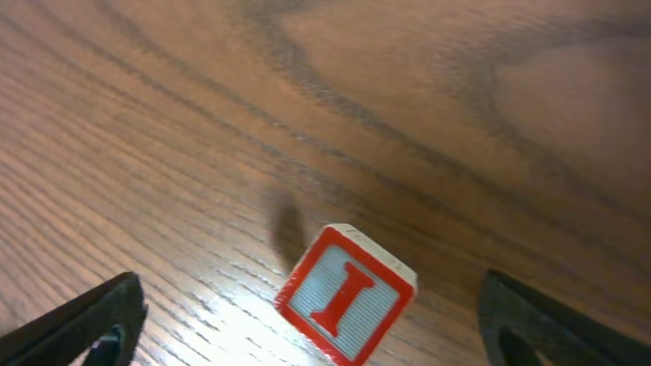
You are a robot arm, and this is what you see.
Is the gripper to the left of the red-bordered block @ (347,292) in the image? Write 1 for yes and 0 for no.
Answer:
1
